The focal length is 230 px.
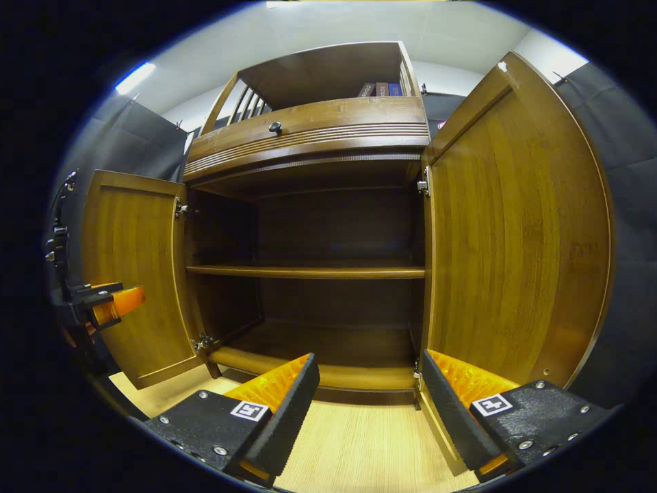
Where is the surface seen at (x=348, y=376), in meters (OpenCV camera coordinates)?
(0.032, 0.334, 0.414)

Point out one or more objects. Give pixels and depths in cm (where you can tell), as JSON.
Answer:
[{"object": "pale wood-grain floor", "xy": [364, 445]}, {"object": "single shelf", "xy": [306, 272], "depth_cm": 36.5}]

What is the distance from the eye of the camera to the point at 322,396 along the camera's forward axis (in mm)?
441

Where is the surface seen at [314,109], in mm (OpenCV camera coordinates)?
(-41, -299, 348)

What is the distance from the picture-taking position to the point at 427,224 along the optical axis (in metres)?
0.31

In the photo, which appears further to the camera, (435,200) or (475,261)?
(435,200)

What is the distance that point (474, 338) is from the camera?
15.3 cm

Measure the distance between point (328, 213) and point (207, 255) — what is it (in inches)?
15.81

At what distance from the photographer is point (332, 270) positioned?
0.38 m

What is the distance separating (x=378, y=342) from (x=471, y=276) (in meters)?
0.52

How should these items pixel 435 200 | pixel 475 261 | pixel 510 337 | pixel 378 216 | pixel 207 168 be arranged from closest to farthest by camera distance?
pixel 510 337 → pixel 475 261 → pixel 435 200 → pixel 207 168 → pixel 378 216

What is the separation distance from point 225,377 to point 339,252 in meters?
0.57

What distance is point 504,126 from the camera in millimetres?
93

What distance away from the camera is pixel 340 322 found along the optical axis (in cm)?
74.1

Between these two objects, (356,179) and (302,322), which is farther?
(302,322)

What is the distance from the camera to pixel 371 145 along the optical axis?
0.32 m

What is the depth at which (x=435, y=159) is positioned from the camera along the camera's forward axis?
0.837 feet

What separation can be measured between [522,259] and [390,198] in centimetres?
59.4
